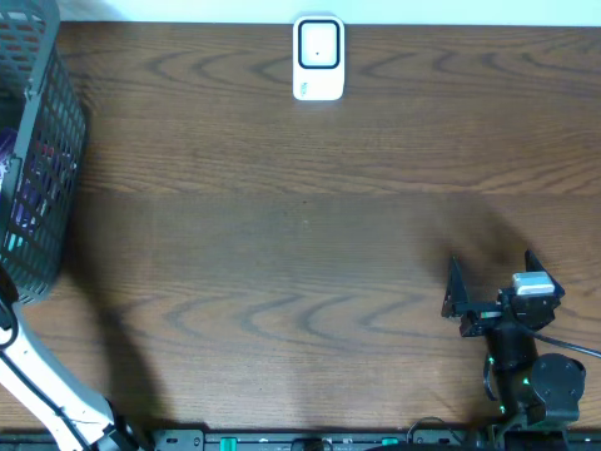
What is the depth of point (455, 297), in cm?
70.5
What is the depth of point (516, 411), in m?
0.656
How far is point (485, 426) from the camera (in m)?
0.719
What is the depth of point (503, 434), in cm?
64.8
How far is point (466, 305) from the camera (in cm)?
69.9
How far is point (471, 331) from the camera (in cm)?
72.4
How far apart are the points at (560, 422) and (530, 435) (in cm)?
6.2
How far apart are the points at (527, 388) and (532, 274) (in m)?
0.198
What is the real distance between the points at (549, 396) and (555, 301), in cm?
16.9
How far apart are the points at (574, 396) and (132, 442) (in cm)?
50.8
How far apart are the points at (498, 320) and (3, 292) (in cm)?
55.1
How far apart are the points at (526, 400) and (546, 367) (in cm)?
4.8
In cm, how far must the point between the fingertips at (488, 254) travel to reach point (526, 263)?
5.1
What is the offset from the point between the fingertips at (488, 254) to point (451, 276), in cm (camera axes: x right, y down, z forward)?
-5.1, 2.8, -0.4
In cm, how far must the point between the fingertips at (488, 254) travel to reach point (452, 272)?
5.9
